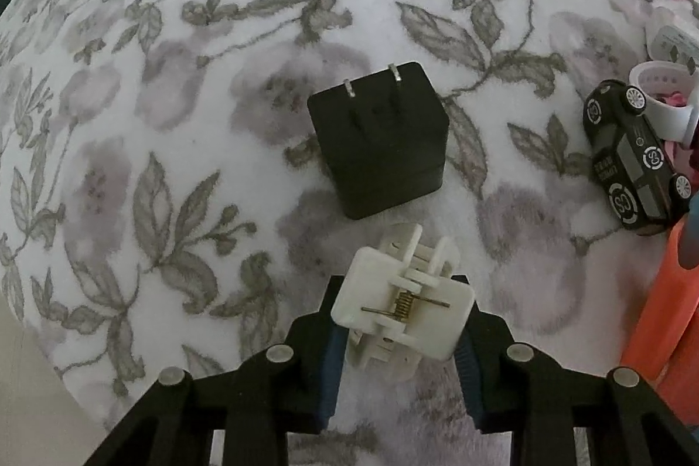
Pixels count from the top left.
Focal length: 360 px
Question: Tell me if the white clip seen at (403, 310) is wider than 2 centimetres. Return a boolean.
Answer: true

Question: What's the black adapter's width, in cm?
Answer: ~3.8 centimetres

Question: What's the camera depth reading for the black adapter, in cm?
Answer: ~10.2 centimetres

